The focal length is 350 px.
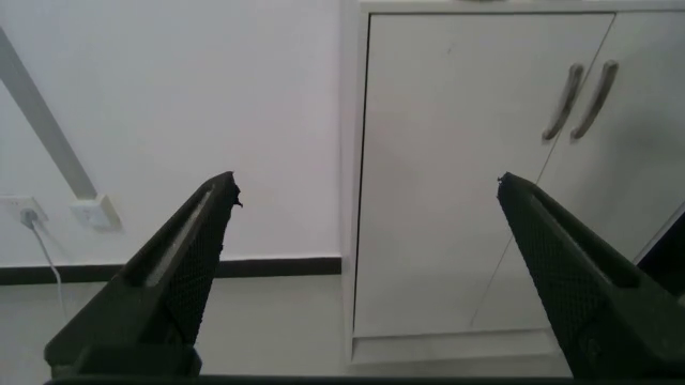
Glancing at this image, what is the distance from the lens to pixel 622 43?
306 millimetres

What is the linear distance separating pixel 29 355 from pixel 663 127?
3.536ft

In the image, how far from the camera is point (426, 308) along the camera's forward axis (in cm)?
56.2

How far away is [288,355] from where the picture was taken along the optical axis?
2.280 ft

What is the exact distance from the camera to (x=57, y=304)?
753 millimetres

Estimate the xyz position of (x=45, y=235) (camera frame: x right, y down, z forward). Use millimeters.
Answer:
(-593, 80, 703)

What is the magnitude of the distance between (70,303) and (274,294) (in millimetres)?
441

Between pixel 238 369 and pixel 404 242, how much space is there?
0.450m

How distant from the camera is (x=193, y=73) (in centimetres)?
52.5

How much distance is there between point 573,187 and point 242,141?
0.489m

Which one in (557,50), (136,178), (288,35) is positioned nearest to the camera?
(557,50)

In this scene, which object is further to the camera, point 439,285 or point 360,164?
point 439,285

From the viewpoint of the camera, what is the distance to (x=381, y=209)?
0.404 metres

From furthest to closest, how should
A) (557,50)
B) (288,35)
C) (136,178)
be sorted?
(136,178), (288,35), (557,50)

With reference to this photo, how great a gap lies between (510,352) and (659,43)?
622 mm

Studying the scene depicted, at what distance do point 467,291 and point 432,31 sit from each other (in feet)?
1.311

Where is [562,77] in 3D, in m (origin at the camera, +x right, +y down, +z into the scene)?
(0.208, -0.111, 0.321)

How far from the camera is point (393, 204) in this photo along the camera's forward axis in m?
0.401

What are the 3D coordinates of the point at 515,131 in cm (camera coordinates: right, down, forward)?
(18.0, -6.7, 35.3)

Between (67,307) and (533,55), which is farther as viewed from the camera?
(67,307)

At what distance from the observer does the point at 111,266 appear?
2.486 feet

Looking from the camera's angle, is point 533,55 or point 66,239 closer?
point 533,55

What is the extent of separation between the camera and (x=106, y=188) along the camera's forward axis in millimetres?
640
